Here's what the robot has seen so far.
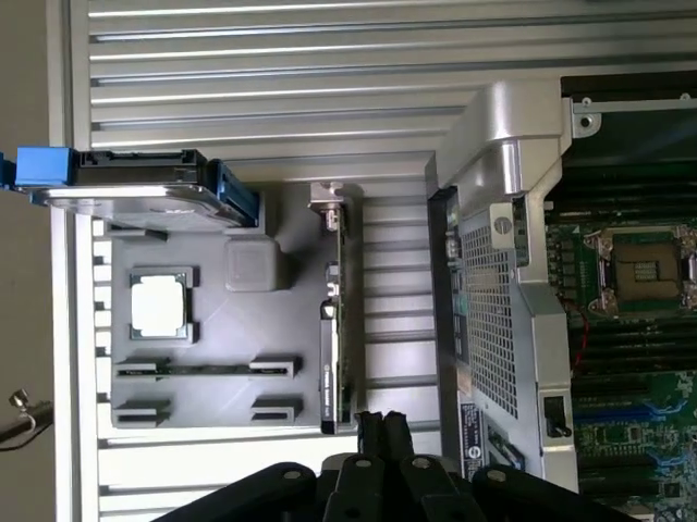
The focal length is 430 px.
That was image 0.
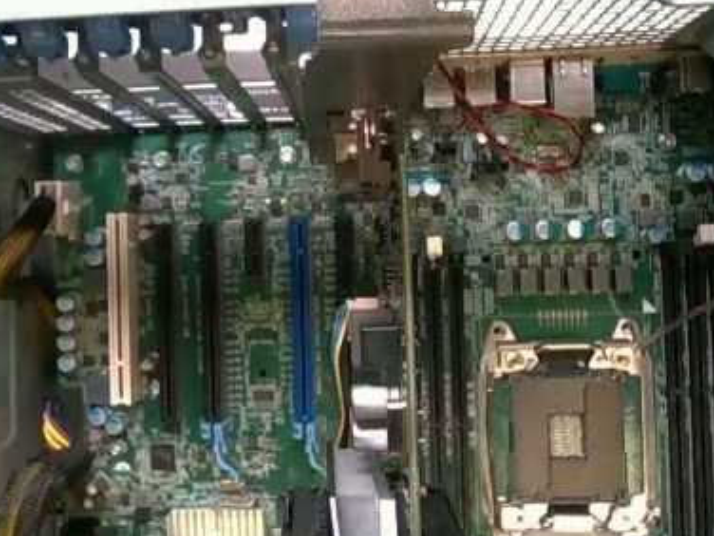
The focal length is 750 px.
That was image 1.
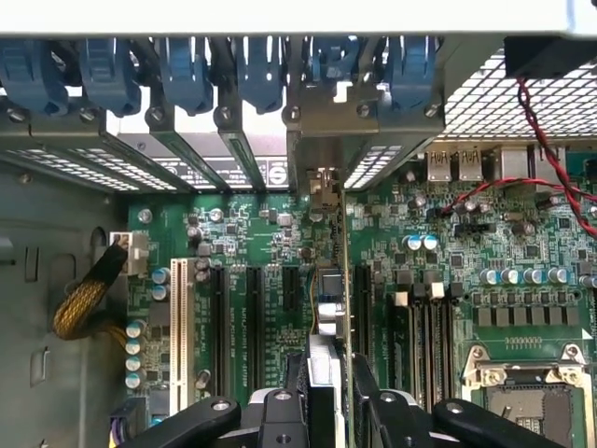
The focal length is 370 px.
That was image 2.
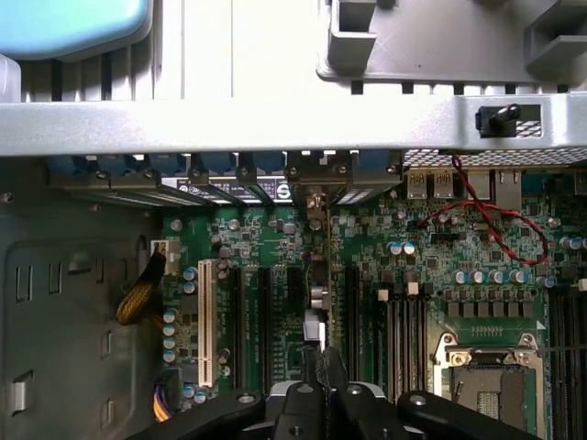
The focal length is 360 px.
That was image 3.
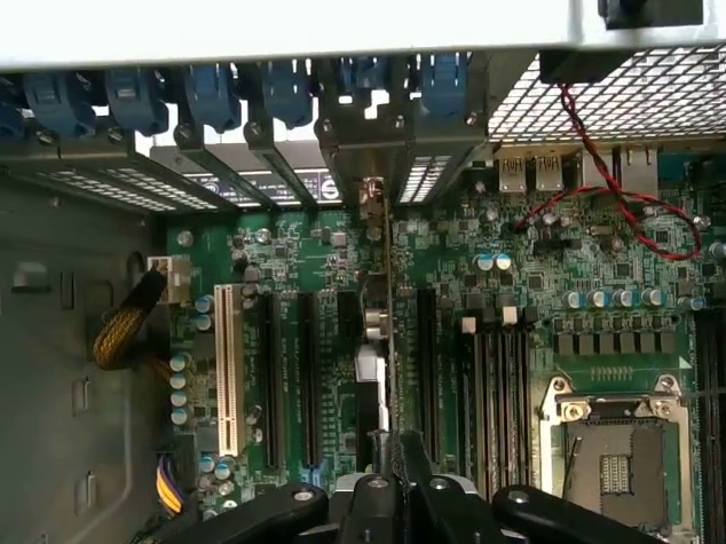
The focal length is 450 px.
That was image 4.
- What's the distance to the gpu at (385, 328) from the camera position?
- 16.8 cm
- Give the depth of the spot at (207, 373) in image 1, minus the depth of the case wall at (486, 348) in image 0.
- 5.7 cm
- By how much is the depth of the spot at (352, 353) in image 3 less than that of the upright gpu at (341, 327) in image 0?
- 4.6 cm
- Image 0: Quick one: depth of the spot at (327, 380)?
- 29.5 cm
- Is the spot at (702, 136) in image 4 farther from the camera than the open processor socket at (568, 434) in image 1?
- No
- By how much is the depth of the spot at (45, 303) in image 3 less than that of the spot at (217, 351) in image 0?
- 21.3 cm
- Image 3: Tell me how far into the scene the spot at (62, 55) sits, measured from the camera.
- 25.7 cm
